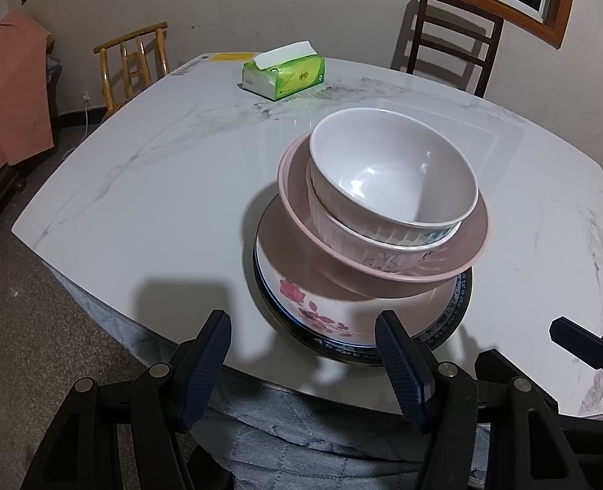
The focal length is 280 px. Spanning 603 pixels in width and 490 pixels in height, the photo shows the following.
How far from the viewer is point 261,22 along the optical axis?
94.2 centimetres

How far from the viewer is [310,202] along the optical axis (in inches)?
6.72

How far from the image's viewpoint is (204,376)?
0.080 metres

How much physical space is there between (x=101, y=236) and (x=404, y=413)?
0.348m

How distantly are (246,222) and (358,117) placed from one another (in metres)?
0.155

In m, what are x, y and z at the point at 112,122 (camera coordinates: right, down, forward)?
(-0.394, -0.253, 0.437)

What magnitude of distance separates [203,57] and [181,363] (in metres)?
0.847

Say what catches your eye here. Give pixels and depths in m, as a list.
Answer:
- white plastic bowl (389, 176): 0.213 m
- rose-printed plate (304, 302): 0.208 m

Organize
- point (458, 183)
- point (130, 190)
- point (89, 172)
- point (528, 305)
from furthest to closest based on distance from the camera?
point (89, 172) > point (130, 190) > point (528, 305) > point (458, 183)

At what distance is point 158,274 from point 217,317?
0.586 feet

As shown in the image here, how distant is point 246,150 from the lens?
355mm

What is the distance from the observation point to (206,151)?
35.6 cm

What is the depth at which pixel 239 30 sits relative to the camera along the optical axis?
3.240ft

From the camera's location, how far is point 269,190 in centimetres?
31.1

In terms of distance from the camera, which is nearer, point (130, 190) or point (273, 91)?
point (130, 190)

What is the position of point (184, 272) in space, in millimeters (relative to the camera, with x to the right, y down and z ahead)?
(-112, 27, 250)

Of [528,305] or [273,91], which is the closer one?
[528,305]

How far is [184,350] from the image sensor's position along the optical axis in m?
0.085
